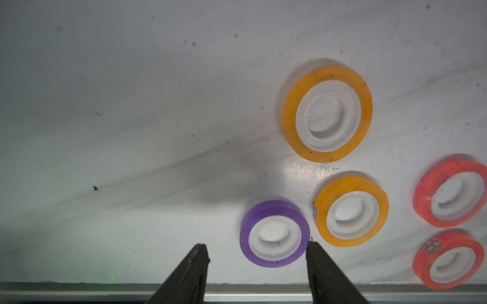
offset from gripper axis to the orange-yellow tape roll at (350, 184):
Right: 7.1cm; up: 1.5cm.
tool tip to the purple tape roll at (276, 209):
3.6cm.
the orange tape roll at (344, 229) side-to-side offset relative to the gripper:
Right: 7.6cm.
forward TCP travel left to the orange-yellow tape roll at (350, 184):
3.6cm.
TCP advance needed to reach the orange tape roll at (344, 229):
3.5cm.
